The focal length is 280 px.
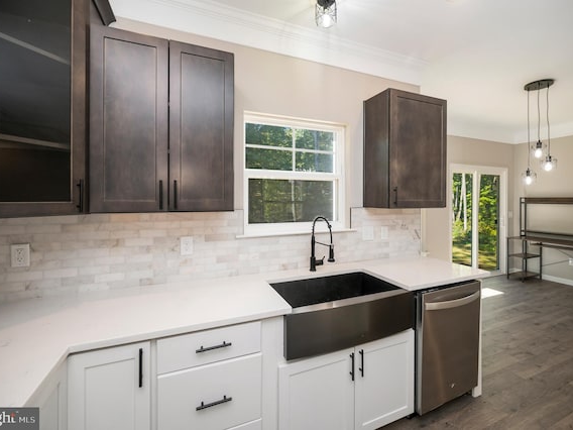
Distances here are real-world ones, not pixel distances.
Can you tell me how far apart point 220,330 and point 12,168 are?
1058 millimetres

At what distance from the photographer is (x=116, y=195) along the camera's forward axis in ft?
4.89

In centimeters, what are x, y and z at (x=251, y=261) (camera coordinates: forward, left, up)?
(211, 26, -35)

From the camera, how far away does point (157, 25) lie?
1.87 meters

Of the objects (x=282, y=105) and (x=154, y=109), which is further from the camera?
(x=282, y=105)

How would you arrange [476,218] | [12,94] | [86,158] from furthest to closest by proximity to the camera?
[476,218], [86,158], [12,94]

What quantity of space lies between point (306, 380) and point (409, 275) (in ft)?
3.29

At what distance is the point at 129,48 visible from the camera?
1.50m

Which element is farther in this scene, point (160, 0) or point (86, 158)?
point (160, 0)

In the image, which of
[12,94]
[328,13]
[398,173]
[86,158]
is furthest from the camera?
[398,173]

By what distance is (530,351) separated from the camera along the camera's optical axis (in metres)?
2.72

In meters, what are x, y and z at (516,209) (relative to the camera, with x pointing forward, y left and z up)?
(5.53, -4.54, 0.11)

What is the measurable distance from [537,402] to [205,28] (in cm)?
356

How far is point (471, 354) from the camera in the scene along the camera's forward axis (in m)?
1.98

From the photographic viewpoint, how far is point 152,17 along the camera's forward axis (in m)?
1.85

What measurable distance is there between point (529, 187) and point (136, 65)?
261 inches

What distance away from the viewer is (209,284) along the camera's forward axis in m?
1.87

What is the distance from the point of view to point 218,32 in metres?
2.01

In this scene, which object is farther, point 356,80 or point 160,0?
point 356,80

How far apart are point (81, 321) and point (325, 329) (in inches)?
45.1

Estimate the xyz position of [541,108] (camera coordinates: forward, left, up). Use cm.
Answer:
(404, -369, 154)

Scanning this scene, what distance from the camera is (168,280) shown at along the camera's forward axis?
190 cm

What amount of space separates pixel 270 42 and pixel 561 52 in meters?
2.62
